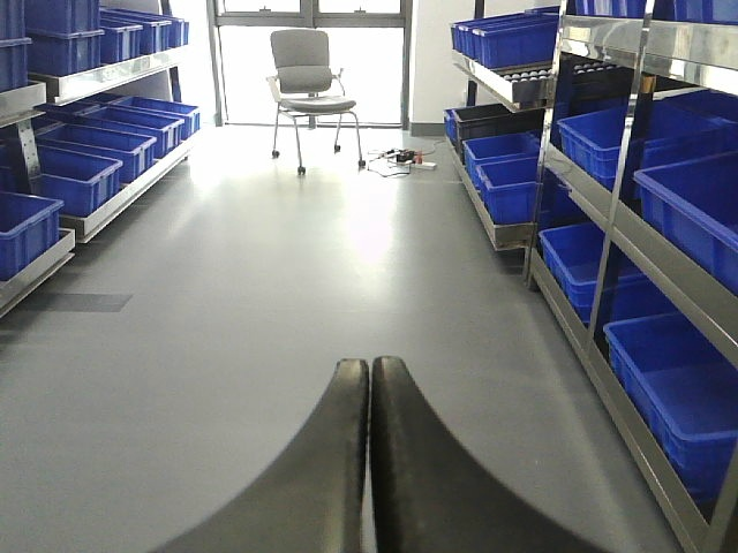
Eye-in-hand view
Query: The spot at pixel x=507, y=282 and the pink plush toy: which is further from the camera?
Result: Not in this picture.
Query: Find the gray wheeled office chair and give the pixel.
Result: x=302, y=69
